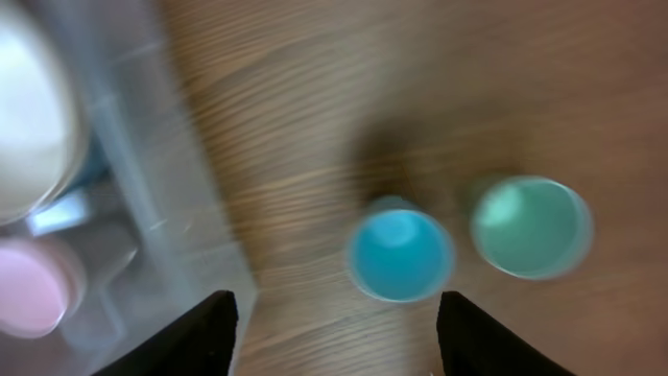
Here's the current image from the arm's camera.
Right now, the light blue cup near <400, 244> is 9.7 in from the gripper tips.
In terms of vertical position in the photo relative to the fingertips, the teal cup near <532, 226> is further up.
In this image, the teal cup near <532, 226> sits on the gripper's right.
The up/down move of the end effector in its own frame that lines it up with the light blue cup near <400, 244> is 4.7 in down.
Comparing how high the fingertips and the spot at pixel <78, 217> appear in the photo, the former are lower.
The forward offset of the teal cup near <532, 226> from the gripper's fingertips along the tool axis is 7.1 in.
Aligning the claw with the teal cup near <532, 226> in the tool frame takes 6.9 in right and 3.2 in down.
